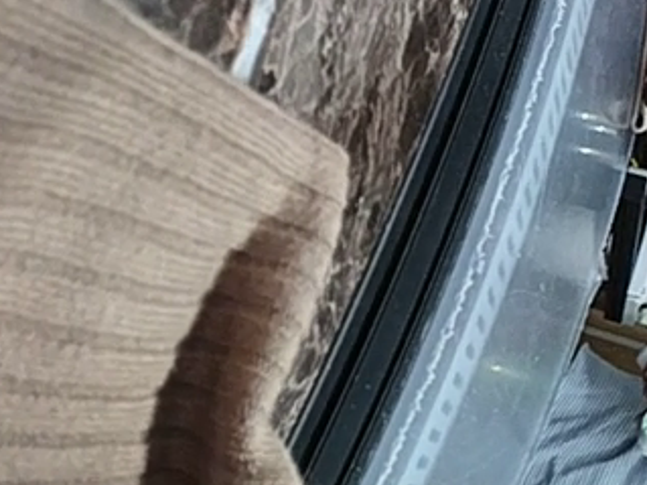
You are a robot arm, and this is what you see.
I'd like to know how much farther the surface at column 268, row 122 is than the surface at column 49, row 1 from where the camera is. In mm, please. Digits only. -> 39
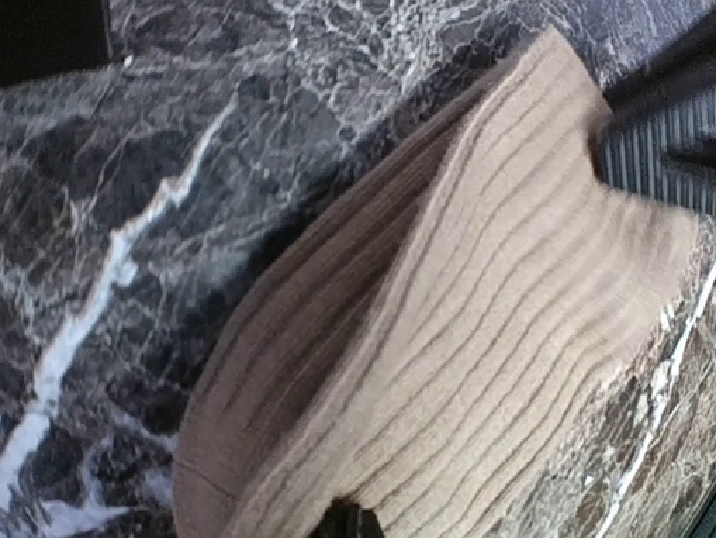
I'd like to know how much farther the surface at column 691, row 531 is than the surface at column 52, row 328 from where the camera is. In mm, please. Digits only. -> 100
